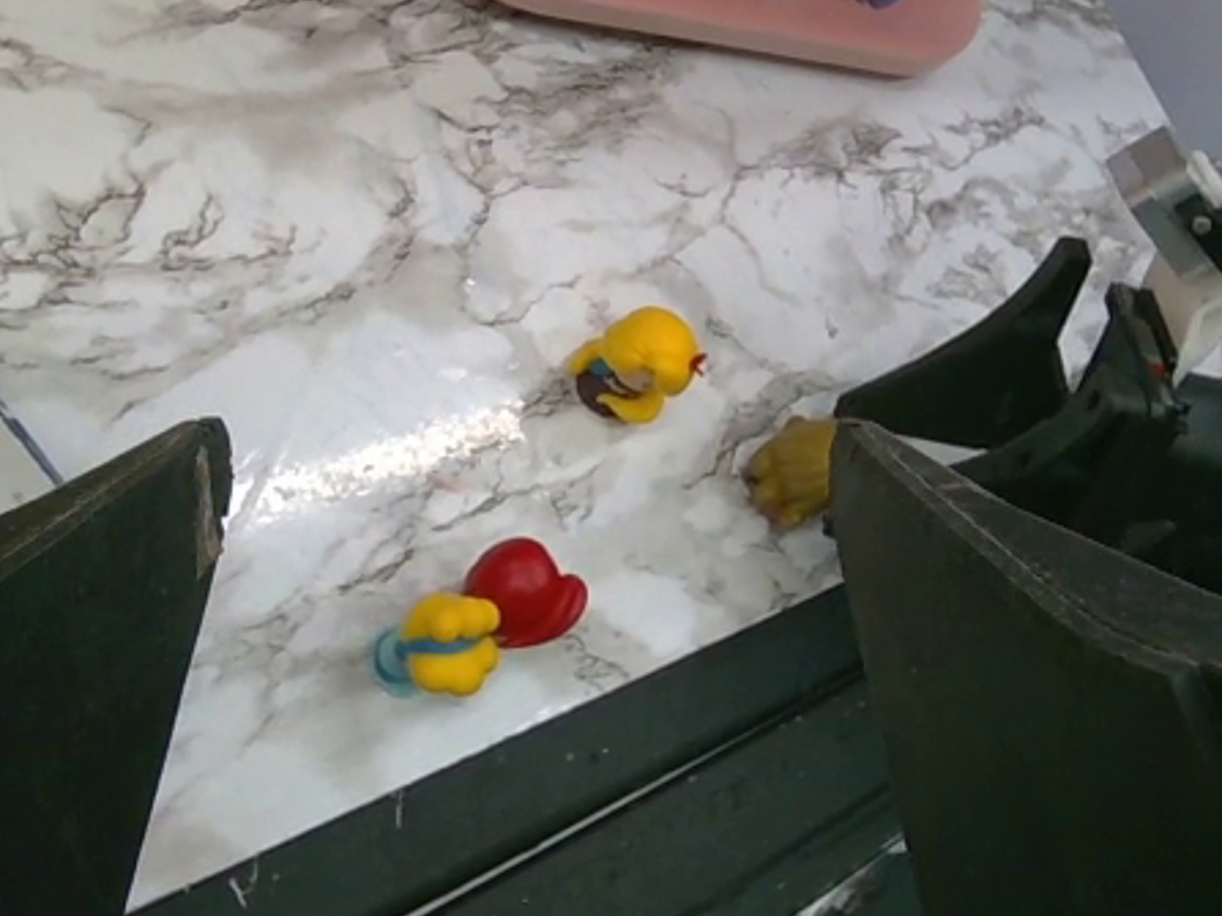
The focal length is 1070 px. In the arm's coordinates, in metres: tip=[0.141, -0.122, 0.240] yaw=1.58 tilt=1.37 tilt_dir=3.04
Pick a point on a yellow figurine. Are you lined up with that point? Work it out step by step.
Yellow figurine: pixel (646, 359)
Where the gripper would land if lowered straight down: (206, 678)
Offset right in the image ≈ 0.132 m
Offset up in the image ≈ 0.115 m
Image right, in the arm's axes = (cos(yaw), sin(yaw)) = (cos(1.58), sin(1.58)) = (-0.009, 1.000)
Image up, in the arm's axes = (-sin(yaw), cos(yaw)) = (-1.000, -0.009)
Move = offset right × image right + offset up × image up = 0.132 × (-0.009, 1.000) + 0.115 × (-1.000, -0.009) = (-0.116, 0.131) m
Goal = tip + move = (0.141, -0.122) + (-0.116, 0.131) = (0.025, 0.009) m
Distance to move = √((-0.116)² + 0.131²) = 0.175 m
Lined up (within 0.02 m)? 0.175 ≥ 0.02, so no
